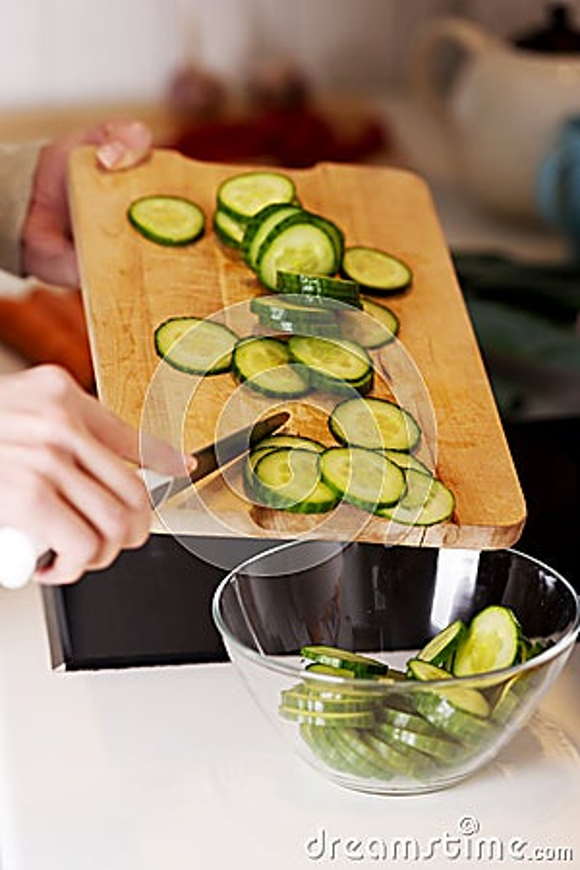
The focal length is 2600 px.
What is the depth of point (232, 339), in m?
1.357
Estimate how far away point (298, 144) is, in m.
2.112
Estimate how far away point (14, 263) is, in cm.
164.9
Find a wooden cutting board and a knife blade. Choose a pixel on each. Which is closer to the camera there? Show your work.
Wooden cutting board: pixel (229, 290), depth: about 141.8 cm
Knife blade: pixel (213, 457), depth: about 127.7 cm
Depths: 127.7 < 141.8
Closer to the camera: knife blade
